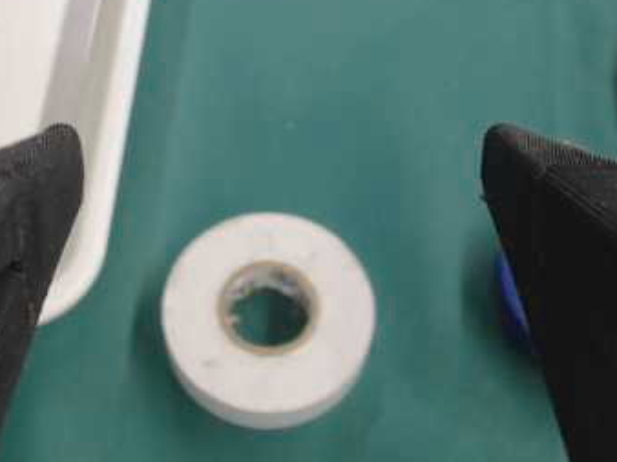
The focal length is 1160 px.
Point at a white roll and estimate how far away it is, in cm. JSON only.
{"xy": [256, 386], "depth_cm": 39.9}
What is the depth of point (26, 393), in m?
0.411
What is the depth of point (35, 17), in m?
0.500
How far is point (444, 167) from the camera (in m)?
0.469
